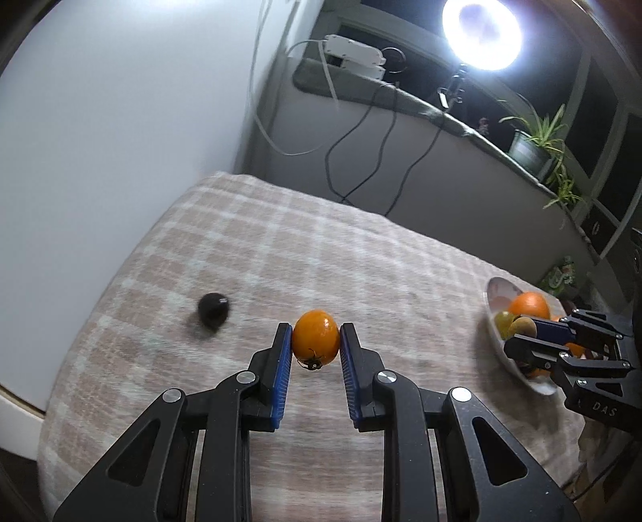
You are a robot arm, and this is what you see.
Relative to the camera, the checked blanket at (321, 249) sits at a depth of 9.9 inches.
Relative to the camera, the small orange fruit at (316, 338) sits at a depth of 4.3 inches.
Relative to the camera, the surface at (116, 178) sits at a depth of 5.4 inches.
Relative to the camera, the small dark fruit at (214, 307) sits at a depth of 5.9 inches.
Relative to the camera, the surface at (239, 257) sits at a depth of 8.3 inches.
